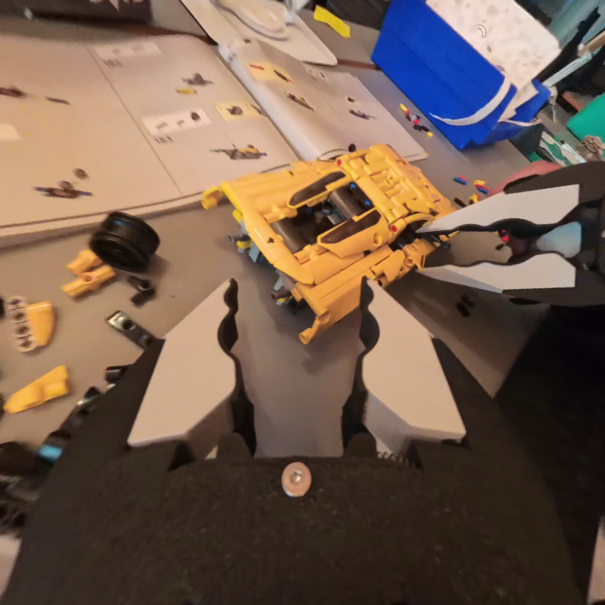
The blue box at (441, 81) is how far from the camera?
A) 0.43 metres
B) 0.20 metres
A
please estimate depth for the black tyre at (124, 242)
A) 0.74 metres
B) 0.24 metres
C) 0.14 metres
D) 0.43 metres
C
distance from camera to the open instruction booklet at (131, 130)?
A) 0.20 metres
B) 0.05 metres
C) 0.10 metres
A
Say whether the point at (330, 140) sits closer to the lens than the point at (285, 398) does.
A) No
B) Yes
A
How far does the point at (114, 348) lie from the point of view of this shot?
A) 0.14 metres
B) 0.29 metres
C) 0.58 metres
A
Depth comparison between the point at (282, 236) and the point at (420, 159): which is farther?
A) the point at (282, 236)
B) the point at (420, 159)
B
